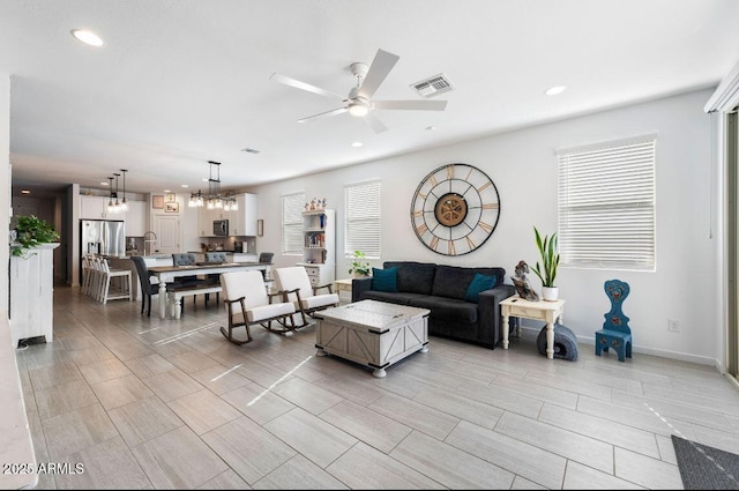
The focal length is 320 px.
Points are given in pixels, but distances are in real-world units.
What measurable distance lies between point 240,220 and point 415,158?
5.32 metres

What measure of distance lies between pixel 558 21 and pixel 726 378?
3456mm

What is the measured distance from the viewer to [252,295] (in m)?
4.28

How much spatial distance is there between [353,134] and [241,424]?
3.71 meters

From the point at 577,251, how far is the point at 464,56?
2787 mm

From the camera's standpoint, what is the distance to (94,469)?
5.74 feet

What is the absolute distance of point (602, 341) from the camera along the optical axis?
3455mm

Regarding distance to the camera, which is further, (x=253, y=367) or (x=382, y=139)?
(x=382, y=139)

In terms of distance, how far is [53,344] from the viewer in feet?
12.2

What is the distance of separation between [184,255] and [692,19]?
7111 mm

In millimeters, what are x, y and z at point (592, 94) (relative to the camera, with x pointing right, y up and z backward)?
(2309, 1563, -3258)

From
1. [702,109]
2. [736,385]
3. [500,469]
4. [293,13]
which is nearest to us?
[500,469]

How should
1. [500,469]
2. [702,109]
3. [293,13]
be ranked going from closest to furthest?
[500,469], [293,13], [702,109]

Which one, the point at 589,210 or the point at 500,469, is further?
the point at 589,210

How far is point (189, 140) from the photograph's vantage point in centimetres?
466

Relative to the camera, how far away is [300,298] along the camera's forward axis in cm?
456

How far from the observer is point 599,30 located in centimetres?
229

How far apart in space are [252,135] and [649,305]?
17.6 ft

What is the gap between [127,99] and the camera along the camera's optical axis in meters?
3.35

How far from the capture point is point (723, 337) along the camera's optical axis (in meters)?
2.96

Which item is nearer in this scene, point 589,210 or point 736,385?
point 736,385

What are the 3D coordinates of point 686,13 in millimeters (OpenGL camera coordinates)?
(2134, 1563, -2123)

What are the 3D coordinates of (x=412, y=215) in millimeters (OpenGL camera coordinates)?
(736, 510, -5359)
